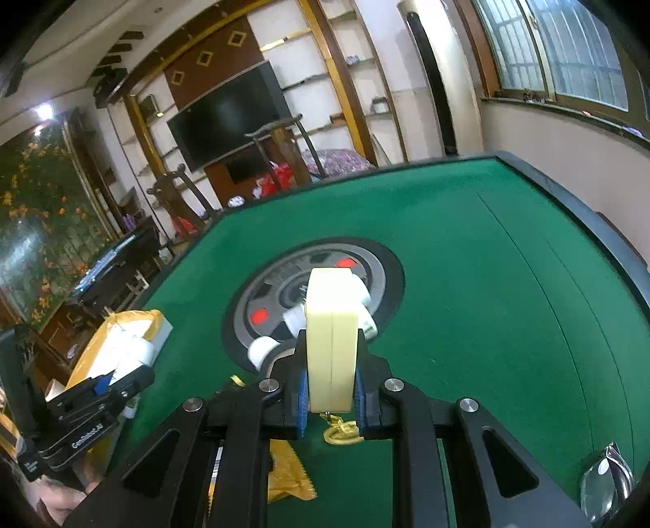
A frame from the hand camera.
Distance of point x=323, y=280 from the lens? 9.7 cm
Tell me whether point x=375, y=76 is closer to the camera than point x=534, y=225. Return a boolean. false
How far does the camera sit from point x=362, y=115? 166.8 cm
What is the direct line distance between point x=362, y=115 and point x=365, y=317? 196.4 cm
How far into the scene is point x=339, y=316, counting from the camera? 8.5 cm
